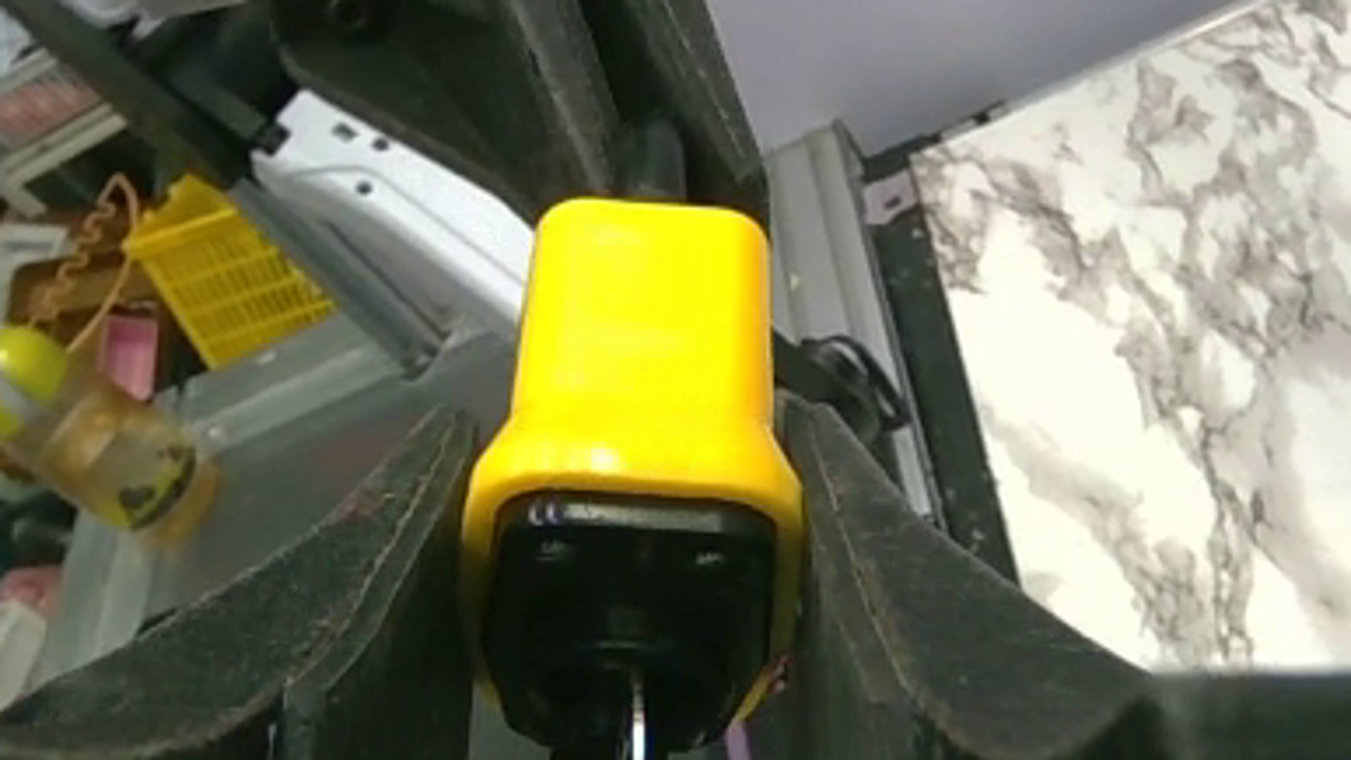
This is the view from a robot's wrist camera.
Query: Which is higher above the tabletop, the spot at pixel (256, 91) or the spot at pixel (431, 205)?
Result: the spot at pixel (256, 91)
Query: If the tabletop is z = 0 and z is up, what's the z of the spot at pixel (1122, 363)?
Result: 0.0 cm
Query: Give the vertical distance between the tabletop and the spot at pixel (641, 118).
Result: 43.3 cm
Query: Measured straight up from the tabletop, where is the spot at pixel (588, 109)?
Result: 43.9 cm
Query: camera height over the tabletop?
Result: 52.4 cm
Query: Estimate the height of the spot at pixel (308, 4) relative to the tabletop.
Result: 44.6 cm
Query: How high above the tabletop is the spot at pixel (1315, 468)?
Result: 0.0 cm
